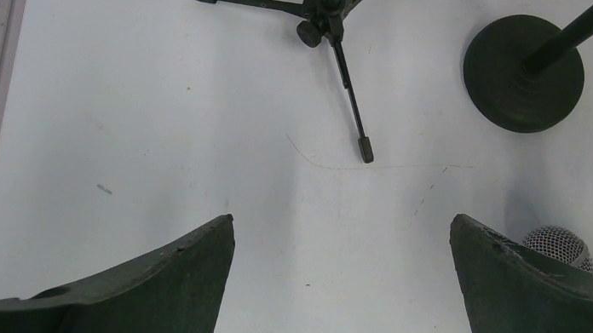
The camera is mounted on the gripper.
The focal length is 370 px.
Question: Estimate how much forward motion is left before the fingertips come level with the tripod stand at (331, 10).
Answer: 20.0cm.

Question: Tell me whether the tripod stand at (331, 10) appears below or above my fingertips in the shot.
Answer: Above.

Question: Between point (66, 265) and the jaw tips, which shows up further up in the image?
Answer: The jaw tips.

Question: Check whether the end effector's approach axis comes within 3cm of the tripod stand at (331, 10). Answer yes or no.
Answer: Yes.

